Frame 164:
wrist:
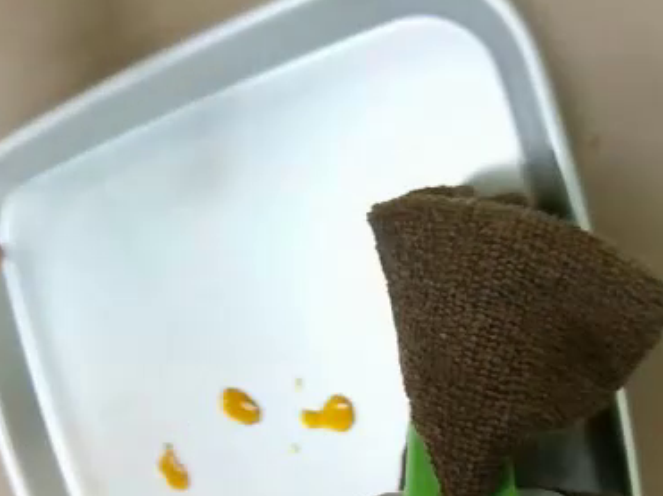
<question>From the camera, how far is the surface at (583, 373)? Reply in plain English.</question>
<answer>Roughly 11.4 cm.</answer>
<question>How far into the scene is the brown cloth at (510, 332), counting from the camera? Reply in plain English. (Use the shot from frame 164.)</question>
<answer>Depth: 11.2 cm.</answer>
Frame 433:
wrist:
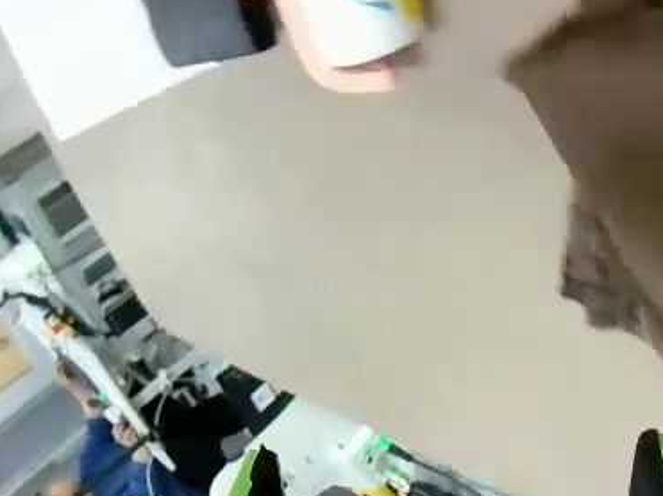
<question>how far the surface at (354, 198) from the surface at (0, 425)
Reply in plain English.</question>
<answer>About 600.1 cm apart.</answer>
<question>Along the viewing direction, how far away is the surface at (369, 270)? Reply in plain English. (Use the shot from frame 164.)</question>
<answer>24.5 cm.</answer>
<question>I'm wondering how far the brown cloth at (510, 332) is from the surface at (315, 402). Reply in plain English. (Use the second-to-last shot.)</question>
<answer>The distance is about 15.9 cm.</answer>
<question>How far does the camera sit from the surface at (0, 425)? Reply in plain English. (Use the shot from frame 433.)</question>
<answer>It's 528.7 cm away.</answer>
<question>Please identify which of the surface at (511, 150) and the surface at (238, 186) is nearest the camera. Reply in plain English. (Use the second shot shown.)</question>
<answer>The surface at (511, 150).</answer>
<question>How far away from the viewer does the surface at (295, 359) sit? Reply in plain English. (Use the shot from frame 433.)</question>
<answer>Looks like 58.4 cm.</answer>
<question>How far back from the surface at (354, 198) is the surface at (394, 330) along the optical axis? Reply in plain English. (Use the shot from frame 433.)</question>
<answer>by 5.8 cm</answer>
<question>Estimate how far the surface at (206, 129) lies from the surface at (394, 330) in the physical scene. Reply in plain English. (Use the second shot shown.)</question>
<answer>Looks like 19.1 cm.</answer>
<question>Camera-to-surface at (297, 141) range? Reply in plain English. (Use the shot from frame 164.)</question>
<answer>I'd say 25.1 cm.</answer>
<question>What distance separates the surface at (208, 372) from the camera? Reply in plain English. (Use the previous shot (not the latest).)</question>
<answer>About 27.8 cm from the camera.</answer>
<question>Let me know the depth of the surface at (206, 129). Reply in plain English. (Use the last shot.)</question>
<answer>Close to 45.0 cm.</answer>
